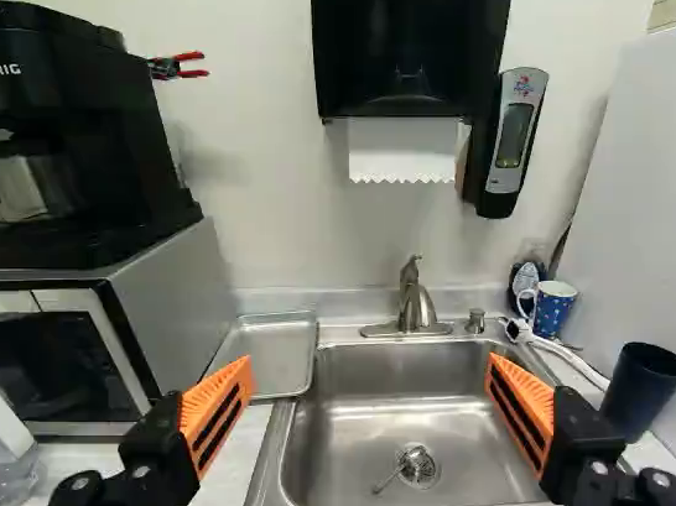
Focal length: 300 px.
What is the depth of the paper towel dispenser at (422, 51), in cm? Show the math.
Real span ≈ 28.6 cm
Edges: (313, 51), (500, 51)
Apparent span = 500 - 313 = 187 px
Distance from the camera = focal length × real span / apparent span = 300 × 28.6 / 187 = 45.9 cm
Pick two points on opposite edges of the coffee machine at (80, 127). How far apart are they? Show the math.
Real span ≈ 33.0 cm
Edges: (80, 20), (80, 267)
Apparent span = 267 - 20 = 247 px
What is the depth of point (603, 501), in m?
0.092
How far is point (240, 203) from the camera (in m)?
0.742
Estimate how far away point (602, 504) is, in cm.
9.1
